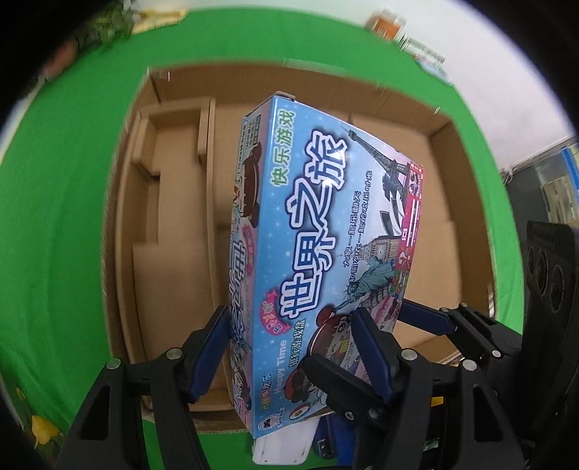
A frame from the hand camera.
Input: Depth reading at point (x=238, y=264)?
A) 10 cm
B) 5 cm
Output: A
Input: how far between the blue printed cardboard game box seen at (x=317, y=230) and point (x=461, y=189)
A) 30 cm
B) 18 cm
Output: A
Input: Distance of the large open brown corrugated carton seen at (x=467, y=202) from camera < 40 cm?
A) No
B) Yes
Output: B
Input: Looking at this photo, is point (x=159, y=347) or the blue printed cardboard game box seen at (x=317, y=230) farther from where the picture was taken?
A) the blue printed cardboard game box seen at (x=317, y=230)
B) point (x=159, y=347)
Output: B
Input: What's the distance to point (x=433, y=150) from the camera position?
A) 29 cm
B) 6 cm
C) 3 cm
D) 13 cm
Output: A
